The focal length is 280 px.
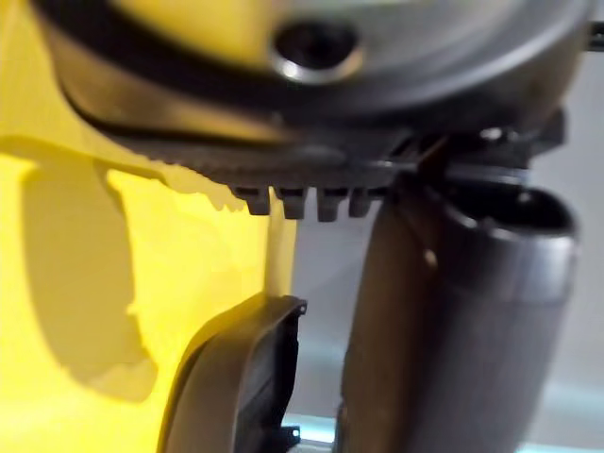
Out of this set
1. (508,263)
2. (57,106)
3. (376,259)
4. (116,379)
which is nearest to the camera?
(508,263)

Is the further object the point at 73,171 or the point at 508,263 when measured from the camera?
the point at 73,171

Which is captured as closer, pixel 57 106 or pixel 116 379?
pixel 57 106

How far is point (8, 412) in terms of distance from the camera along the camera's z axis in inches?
3.14

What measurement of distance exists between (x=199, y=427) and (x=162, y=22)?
173 mm

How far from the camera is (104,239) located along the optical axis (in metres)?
0.112

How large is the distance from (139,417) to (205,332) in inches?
2.41

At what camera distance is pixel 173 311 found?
0.517 feet

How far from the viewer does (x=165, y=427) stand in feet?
0.506

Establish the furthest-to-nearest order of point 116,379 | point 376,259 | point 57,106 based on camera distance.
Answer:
1. point 116,379
2. point 57,106
3. point 376,259

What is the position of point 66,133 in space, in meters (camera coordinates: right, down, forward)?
(-0.082, -0.036, 0.093)

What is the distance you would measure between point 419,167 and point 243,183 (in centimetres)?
4.6

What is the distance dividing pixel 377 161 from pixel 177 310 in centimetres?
14.8

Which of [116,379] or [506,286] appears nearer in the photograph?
[506,286]

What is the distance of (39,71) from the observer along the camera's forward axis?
3.26 inches

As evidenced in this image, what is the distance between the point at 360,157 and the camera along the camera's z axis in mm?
57

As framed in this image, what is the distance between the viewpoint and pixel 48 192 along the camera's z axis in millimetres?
89

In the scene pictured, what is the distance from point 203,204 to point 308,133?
0.151 meters

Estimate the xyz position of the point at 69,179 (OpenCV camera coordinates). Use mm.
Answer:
(-83, -21, 96)

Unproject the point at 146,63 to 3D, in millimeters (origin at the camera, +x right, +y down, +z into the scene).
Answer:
(-25, -26, 42)

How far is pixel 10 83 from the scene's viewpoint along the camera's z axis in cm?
7.6

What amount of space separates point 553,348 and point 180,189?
0.167 m

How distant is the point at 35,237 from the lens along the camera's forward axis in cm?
8.6
